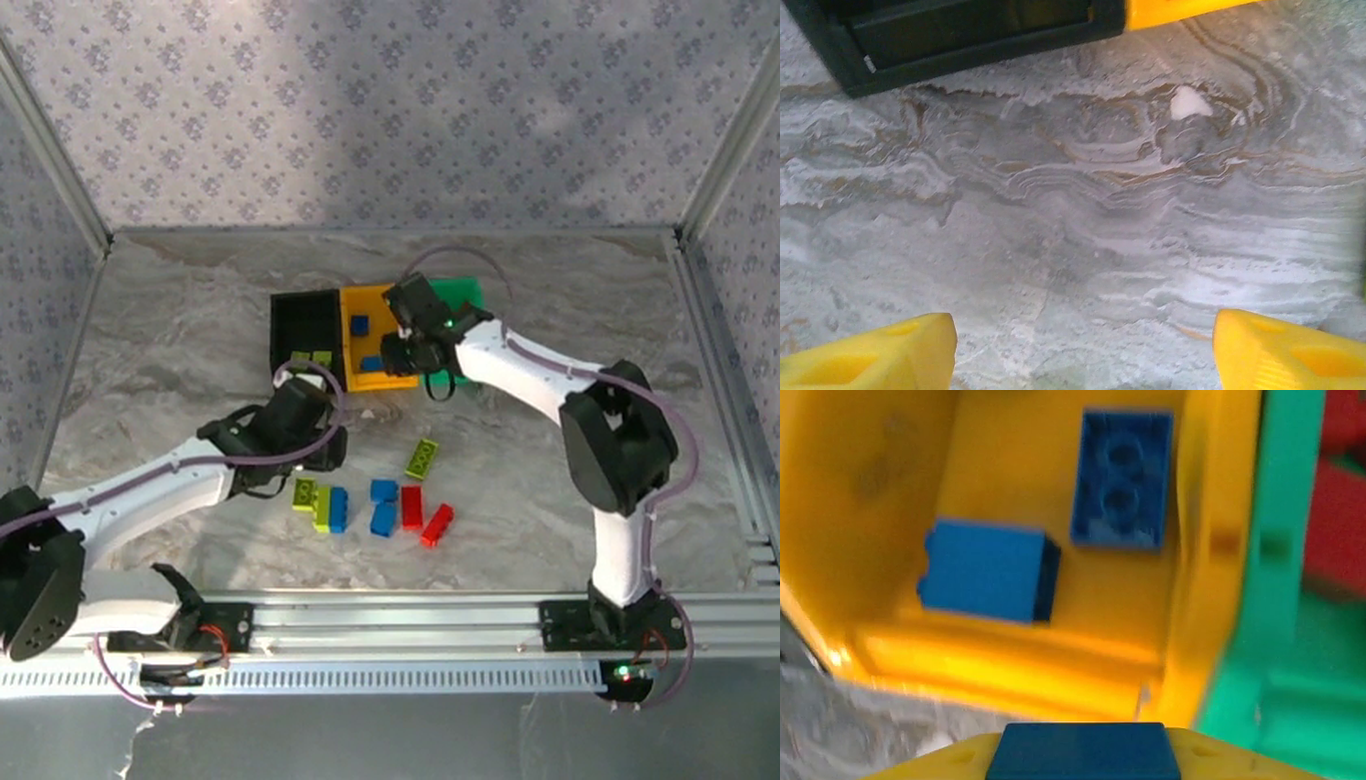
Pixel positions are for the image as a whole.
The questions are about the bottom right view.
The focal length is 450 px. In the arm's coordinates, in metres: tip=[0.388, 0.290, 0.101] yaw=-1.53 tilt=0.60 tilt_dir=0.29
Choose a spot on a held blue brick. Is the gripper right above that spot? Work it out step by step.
Held blue brick: pixel (1083, 773)
Where the gripper would land: (1083, 754)
Offset right in the picture ≈ 0.004 m
Offset up in the picture ≈ 0.002 m
Picture right, in the arm's axes = (cos(yaw), sin(yaw)) = (cos(-1.53), sin(-1.53)) = (0.041, -0.999)
Picture up, in the arm's axes = (-sin(yaw), cos(yaw)) = (0.999, 0.041)
Move = offset right × picture right + offset up × picture up = 0.004 × (0.041, -0.999) + 0.002 × (0.999, 0.041) = (0.002, -0.004) m
Goal = tip + move = (0.388, 0.290) + (0.002, -0.004) = (0.390, 0.286) m
Length of the move = √(0.002² + (-0.004)²) = 0.004 m
Lined up (within 0.02 m)? 0.004 < 0.02, so yes
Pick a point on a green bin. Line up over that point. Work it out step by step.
Green bin: pixel (1296, 687)
Where the gripper would land: (1083, 754)
Offset right in the picture ≈ 0.054 m
Offset up in the picture ≈ 0.009 m
Picture right, in the arm's axes = (cos(yaw), sin(yaw)) = (cos(-1.53), sin(-1.53)) = (0.041, -0.999)
Picture up, in the arm's axes = (-sin(yaw), cos(yaw)) = (0.999, 0.041)
Move = offset right × picture right + offset up × picture up = 0.054 × (0.041, -0.999) + 0.009 × (0.999, 0.041) = (0.011, -0.054) m
Goal = tip + move = (0.388, 0.290) + (0.011, -0.054) = (0.399, 0.236) m
Length of the move = √(0.011² + (-0.054)²) = 0.055 m
Lined up before the move (within 0.02 m)? 0.055 ≥ 0.02, so no
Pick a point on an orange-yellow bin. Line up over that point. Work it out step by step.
Orange-yellow bin: pixel (997, 658)
Where the gripper would land: (1083, 754)
Offset right in the picture ≈ -0.031 m
Offset up in the picture ≈ 0.018 m
Picture right, in the arm's axes = (cos(yaw), sin(yaw)) = (cos(-1.53), sin(-1.53)) = (0.041, -0.999)
Picture up, in the arm's axes = (-sin(yaw), cos(yaw)) = (0.999, 0.041)
Move = offset right × picture right + offset up × picture up = -0.031 × (0.041, -0.999) + 0.018 × (0.999, 0.041) = (0.017, 0.032) m
Goal = tip + move = (0.388, 0.290) + (0.017, 0.032) = (0.405, 0.322) m
Length of the move = √(0.017² + 0.032²) = 0.036 m
Lined up before the move (within 0.02 m)? 0.036 ≥ 0.02, so no
